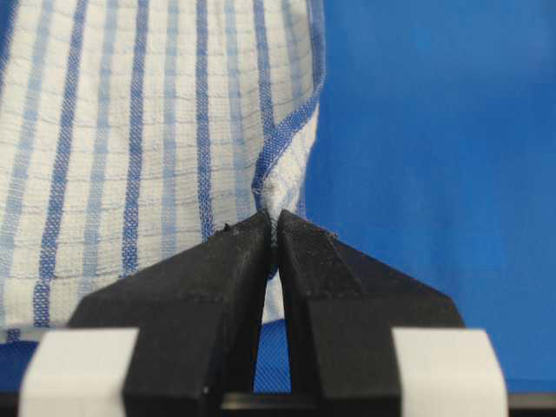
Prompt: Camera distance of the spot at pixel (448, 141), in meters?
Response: About 0.288 m.

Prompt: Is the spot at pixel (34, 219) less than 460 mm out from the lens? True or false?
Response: True.

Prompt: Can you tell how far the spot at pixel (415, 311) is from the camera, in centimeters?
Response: About 8.0 cm.

